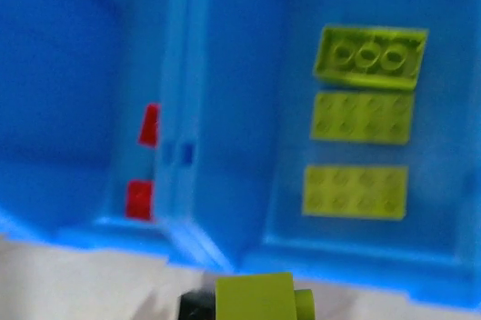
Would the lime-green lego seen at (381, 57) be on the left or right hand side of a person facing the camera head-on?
left
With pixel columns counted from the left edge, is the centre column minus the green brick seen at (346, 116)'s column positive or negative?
negative
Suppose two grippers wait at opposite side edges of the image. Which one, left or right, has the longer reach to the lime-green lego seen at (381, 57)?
left
